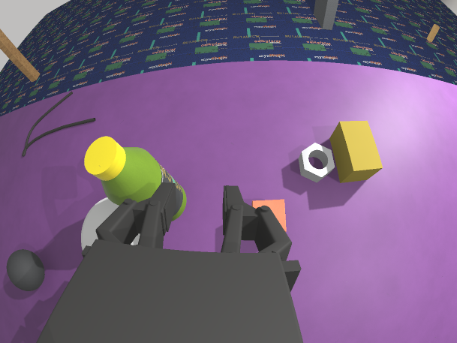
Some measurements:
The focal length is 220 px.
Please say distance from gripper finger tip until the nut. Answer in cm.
about 17.6cm

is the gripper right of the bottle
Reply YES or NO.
YES

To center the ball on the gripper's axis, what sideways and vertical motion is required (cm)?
left by 25.7cm and down by 13.9cm

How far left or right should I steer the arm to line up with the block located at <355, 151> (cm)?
right by 16.6cm

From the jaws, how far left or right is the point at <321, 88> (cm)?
right by 17.2cm

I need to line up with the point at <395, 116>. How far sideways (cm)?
right by 29.5cm

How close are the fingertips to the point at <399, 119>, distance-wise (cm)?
about 33.8cm

